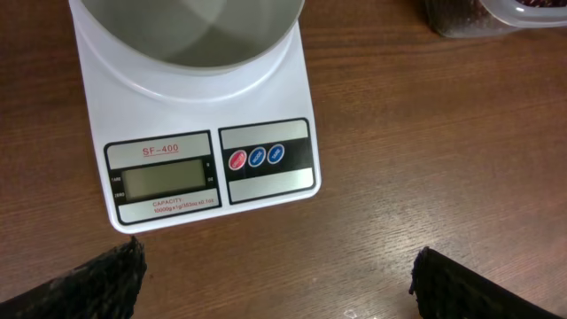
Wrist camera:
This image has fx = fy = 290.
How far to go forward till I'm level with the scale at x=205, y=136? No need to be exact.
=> That'd be 12 centimeters.
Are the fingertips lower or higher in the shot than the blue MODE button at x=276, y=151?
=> In the shot, the fingertips appear lower than the blue MODE button at x=276, y=151.
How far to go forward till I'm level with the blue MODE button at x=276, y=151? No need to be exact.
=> That'd be 13 centimeters.
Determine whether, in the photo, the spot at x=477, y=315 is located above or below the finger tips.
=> In the photo, the spot at x=477, y=315 is below the finger tips.
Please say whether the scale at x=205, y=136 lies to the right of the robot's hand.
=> no
